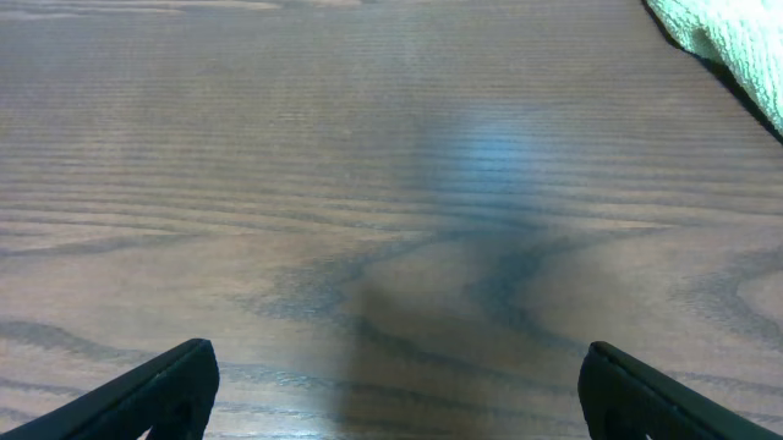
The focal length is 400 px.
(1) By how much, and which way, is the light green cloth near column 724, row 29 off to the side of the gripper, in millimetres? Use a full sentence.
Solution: The left/right gap between the gripper fingers and the light green cloth near column 724, row 29 measures 193 mm to the right.
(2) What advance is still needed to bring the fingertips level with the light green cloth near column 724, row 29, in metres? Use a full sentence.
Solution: The forward distance from the fingertips along the tool axis to the light green cloth near column 724, row 29 is 0.184 m.
